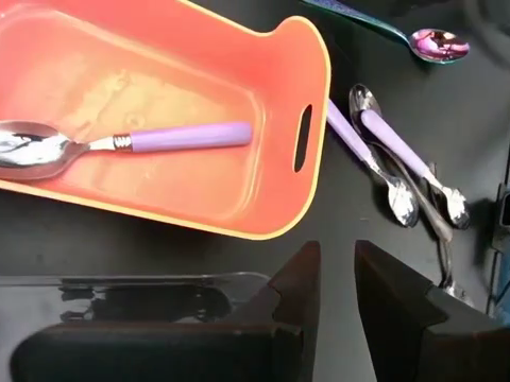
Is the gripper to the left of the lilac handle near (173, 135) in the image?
Nope
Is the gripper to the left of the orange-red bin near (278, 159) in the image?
Nope
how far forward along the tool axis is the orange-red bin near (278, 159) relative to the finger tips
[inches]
Roughly 5.4 in
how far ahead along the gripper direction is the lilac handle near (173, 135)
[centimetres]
Roughly 12.9 cm
